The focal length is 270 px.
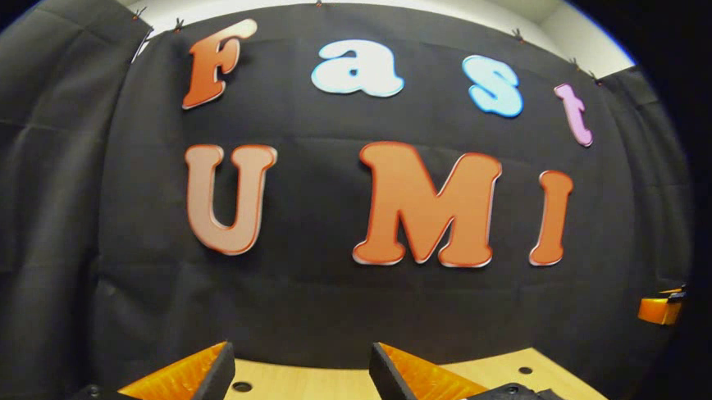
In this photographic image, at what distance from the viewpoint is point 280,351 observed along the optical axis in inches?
22.81

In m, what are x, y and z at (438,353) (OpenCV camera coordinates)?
(0.271, 0.488, 0.622)

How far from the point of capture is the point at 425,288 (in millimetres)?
627

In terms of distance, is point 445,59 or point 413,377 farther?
point 445,59

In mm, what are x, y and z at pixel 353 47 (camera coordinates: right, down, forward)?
(22, -480, 617)

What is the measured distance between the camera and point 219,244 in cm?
57.6

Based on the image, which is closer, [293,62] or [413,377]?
[413,377]

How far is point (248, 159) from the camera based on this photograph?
0.578 metres

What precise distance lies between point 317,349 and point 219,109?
0.782 m

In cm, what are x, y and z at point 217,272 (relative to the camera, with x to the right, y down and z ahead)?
(-35.5, 21.1, 58.6)

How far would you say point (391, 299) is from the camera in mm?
613

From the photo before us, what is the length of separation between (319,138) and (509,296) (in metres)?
0.701

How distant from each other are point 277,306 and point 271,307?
0.063 ft

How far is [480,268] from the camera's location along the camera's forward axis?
62.8cm

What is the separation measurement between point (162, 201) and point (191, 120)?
0.270 meters

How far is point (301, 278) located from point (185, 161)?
18.50 inches

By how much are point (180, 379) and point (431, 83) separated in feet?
2.584

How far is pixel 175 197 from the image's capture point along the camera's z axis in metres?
0.582

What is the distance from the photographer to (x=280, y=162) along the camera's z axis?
0.593 m

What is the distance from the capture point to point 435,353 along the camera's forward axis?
622mm

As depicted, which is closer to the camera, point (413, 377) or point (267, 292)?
point (413, 377)
